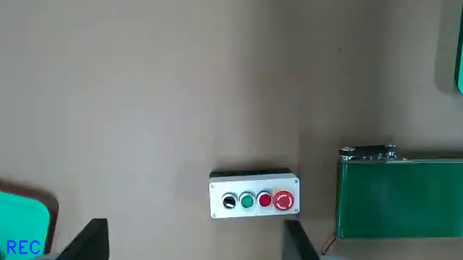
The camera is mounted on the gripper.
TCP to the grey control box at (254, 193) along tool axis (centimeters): 41
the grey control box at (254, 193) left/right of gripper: right
